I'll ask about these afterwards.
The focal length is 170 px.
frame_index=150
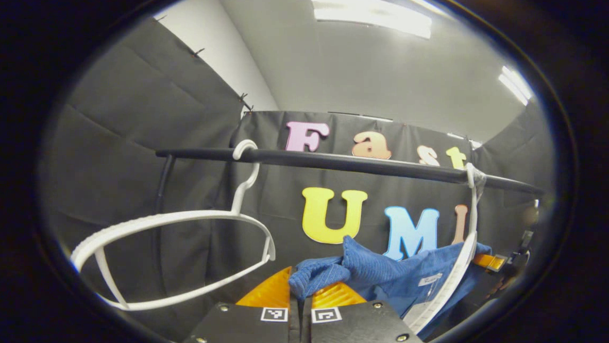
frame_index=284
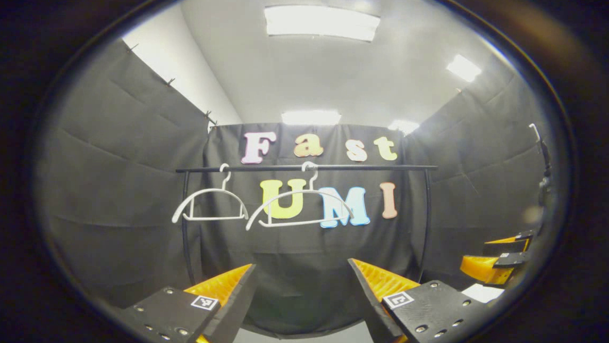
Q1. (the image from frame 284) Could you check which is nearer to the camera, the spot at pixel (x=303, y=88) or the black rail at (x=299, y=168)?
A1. black rail at (x=299, y=168)

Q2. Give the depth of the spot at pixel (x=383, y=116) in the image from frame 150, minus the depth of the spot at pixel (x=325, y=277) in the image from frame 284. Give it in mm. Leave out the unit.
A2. 1517

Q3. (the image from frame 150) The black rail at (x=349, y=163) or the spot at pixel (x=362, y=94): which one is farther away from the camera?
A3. spot at pixel (x=362, y=94)

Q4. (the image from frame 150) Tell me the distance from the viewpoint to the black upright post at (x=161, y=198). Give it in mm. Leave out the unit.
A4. 218

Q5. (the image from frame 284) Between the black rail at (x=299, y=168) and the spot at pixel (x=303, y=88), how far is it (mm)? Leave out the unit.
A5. 2342

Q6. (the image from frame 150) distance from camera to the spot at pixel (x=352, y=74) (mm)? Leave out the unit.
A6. 1824

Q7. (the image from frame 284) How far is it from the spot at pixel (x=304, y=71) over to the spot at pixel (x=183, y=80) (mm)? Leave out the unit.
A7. 1580

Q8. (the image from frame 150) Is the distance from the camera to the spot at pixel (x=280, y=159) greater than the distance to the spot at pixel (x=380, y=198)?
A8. No

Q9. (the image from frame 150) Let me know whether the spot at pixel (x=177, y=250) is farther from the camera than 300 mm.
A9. Yes

